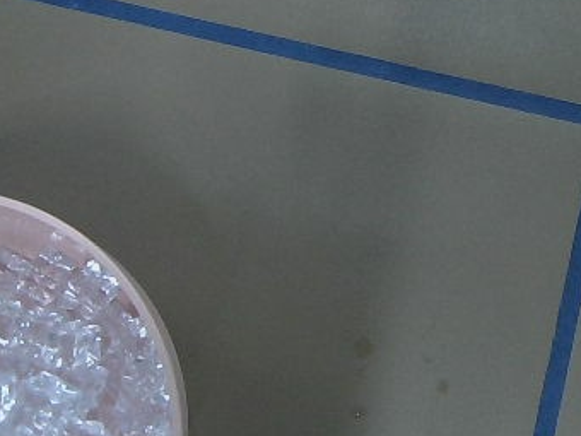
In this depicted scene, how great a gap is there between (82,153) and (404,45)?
178 mm

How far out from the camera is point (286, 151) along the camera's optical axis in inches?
16.19

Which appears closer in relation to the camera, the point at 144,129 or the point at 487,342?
the point at 487,342

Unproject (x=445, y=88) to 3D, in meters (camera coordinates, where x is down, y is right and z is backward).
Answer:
(-0.067, 0.080, -0.402)

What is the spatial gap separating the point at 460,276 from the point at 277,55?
0.149m

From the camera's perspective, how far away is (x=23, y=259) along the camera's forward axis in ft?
1.279

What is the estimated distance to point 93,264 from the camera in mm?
373

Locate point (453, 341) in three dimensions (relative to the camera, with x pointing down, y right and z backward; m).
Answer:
(0.061, 0.081, -0.393)

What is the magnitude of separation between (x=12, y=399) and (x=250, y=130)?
16.7 centimetres

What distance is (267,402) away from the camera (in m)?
0.404

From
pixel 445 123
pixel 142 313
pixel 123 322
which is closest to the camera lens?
pixel 142 313

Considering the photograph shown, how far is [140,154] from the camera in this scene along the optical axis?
1.382 feet

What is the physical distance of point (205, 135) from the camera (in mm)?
417

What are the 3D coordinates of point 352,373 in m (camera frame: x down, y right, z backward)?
(0.077, 0.031, -0.399)

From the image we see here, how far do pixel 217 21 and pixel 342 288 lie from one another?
0.156 metres

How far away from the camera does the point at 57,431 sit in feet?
1.229

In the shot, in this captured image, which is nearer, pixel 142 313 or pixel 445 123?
pixel 142 313

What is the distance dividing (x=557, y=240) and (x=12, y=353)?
0.266 m

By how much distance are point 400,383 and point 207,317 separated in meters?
0.102

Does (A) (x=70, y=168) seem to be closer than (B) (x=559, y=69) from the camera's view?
No

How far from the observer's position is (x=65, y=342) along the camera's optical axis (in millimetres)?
381

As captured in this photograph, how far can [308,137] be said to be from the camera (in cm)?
41.0

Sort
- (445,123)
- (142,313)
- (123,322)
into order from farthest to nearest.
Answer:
(445,123) → (123,322) → (142,313)
